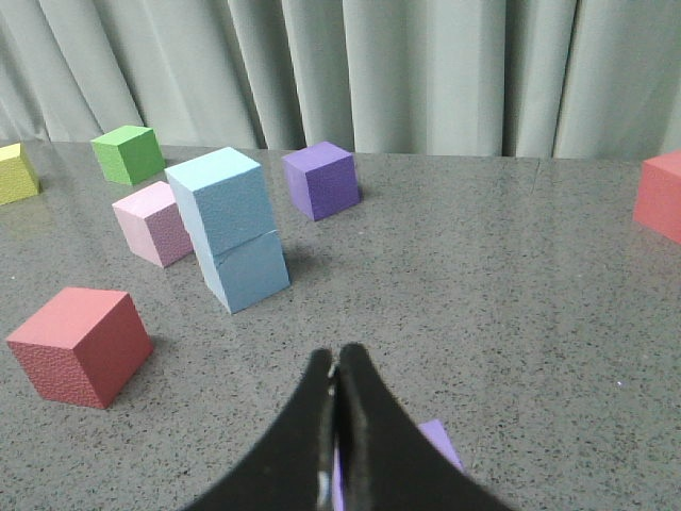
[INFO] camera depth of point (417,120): 70.0cm
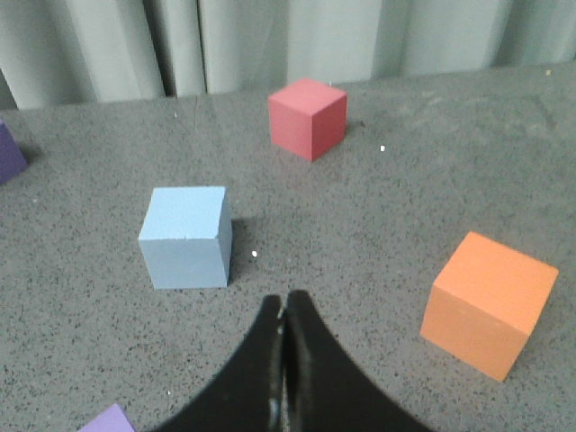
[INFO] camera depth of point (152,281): 35.8cm
